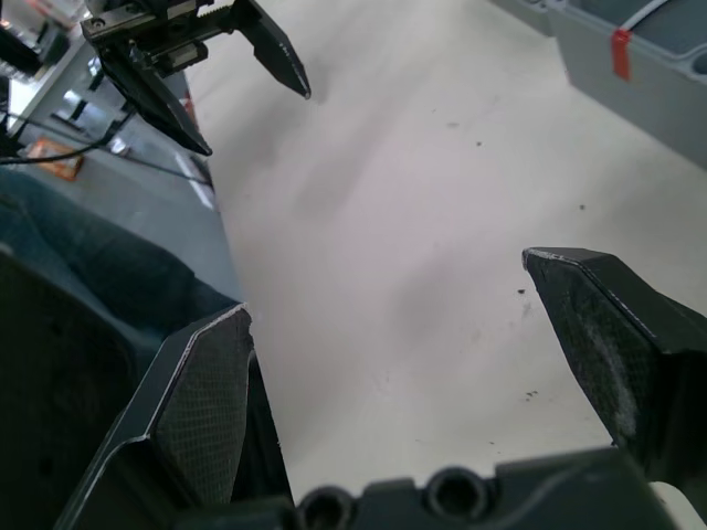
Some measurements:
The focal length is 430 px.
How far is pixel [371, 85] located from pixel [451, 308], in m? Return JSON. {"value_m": 0.151}
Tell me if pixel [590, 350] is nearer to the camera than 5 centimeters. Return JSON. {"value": false}
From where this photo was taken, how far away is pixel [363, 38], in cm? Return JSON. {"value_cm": 27.9}
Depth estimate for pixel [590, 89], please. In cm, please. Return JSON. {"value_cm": 17.8}
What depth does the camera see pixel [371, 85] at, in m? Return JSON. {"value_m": 0.255}
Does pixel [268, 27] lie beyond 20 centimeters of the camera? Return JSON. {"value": true}
